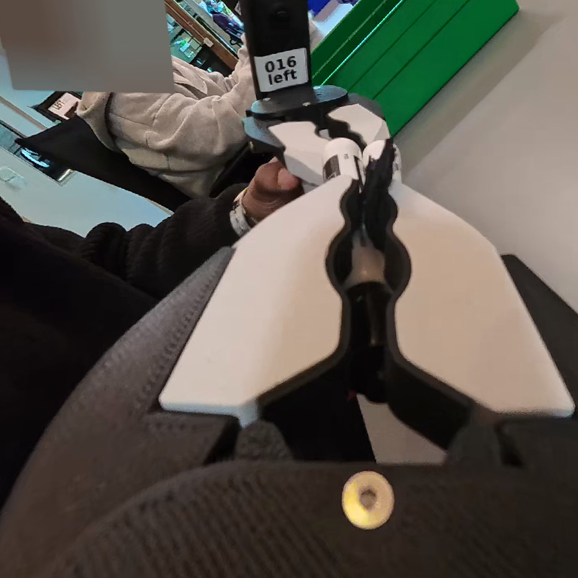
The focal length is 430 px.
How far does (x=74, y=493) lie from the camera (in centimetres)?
6.6

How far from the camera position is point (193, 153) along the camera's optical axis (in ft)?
3.525

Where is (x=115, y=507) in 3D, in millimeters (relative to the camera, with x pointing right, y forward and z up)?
(-20, 64, -25)

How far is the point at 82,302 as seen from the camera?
0.380 metres

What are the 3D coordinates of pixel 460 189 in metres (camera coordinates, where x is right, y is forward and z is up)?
(0.134, 0.306, 0.077)

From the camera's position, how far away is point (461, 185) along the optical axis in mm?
308

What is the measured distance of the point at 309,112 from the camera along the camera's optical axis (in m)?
0.280

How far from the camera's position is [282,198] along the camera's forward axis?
319 mm

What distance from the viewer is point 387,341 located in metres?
0.077

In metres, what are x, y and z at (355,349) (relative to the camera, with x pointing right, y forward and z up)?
(0.017, 0.105, -0.013)

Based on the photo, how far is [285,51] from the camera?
0.288 meters

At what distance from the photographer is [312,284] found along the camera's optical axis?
0.089 m

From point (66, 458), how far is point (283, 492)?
31 mm
